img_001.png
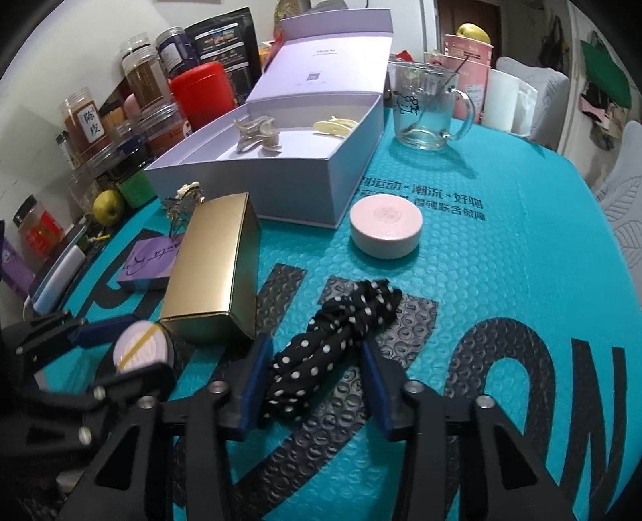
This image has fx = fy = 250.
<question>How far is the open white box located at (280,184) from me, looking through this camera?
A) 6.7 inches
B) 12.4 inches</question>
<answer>A</answer>
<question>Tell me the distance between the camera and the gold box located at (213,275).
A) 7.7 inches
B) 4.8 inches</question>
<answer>B</answer>
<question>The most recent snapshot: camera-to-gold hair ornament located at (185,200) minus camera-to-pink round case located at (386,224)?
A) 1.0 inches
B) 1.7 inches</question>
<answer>A</answer>
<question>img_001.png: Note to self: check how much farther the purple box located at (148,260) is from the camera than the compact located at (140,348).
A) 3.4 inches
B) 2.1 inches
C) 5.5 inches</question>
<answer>B</answer>
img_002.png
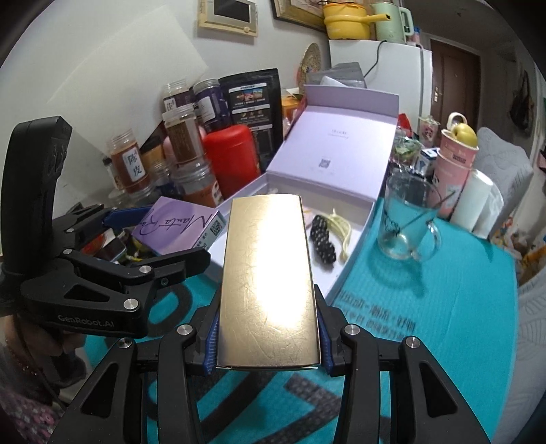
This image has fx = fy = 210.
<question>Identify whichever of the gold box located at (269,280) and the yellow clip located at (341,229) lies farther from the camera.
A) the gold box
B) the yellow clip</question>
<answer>B</answer>
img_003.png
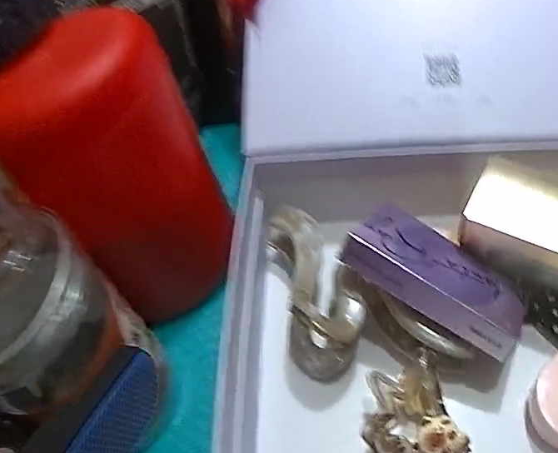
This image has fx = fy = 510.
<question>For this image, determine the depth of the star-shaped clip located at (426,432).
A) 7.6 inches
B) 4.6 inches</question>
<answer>A</answer>
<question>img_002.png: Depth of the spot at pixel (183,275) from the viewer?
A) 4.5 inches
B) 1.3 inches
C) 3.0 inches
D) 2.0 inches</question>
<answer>A</answer>
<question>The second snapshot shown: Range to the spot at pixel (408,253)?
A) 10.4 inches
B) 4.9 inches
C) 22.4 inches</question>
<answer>A</answer>
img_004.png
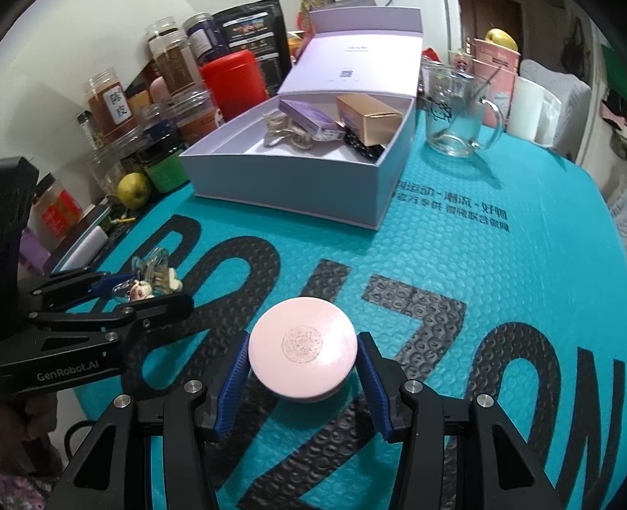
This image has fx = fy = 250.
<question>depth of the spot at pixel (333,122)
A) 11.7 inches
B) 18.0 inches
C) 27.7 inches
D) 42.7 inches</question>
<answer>A</answer>
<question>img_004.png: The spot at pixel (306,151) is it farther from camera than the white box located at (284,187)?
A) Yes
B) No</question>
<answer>A</answer>
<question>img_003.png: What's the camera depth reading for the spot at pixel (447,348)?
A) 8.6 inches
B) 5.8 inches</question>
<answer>A</answer>
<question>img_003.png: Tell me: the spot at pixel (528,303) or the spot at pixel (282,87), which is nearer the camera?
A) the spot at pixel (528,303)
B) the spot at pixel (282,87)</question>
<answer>A</answer>
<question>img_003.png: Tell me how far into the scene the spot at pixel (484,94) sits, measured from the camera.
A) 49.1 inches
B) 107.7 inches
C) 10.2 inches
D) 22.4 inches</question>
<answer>C</answer>
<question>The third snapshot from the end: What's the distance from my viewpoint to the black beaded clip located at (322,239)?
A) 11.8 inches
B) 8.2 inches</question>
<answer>A</answer>
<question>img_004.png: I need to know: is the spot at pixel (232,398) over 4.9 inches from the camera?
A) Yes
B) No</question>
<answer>B</answer>
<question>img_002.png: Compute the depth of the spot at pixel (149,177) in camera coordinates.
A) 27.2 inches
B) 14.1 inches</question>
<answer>B</answer>
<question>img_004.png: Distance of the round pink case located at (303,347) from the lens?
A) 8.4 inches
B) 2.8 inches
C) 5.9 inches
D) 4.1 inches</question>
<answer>D</answer>
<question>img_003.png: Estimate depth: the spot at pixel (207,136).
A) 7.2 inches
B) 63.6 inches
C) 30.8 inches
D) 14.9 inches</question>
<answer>D</answer>
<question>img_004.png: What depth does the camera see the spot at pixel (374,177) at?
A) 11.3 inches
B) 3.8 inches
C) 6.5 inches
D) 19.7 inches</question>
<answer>C</answer>
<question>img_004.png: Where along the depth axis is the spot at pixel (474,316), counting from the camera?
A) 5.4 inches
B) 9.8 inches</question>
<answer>A</answer>
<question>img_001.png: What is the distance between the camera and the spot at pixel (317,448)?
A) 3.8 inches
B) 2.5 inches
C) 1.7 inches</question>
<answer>A</answer>
